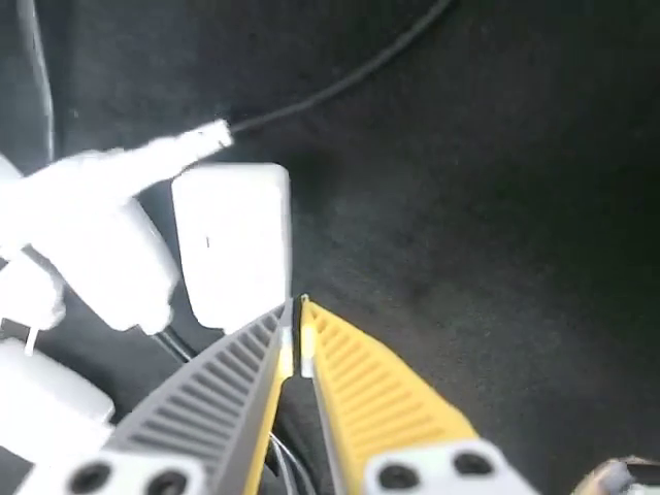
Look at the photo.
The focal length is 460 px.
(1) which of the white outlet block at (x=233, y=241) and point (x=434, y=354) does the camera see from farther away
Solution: point (x=434, y=354)
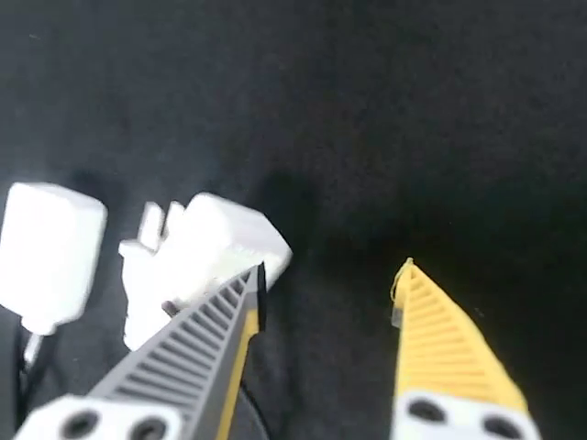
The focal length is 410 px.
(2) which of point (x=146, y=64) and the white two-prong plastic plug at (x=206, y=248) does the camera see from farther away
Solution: point (x=146, y=64)
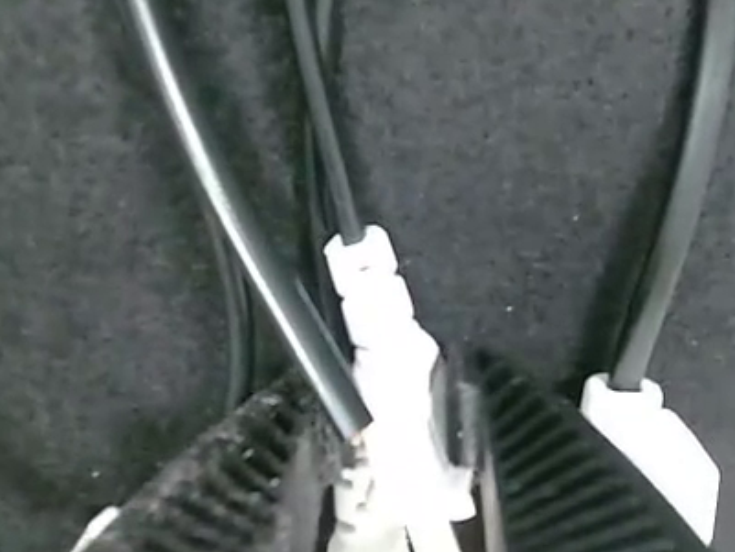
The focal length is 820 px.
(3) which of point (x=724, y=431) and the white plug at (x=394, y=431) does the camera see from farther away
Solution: point (x=724, y=431)
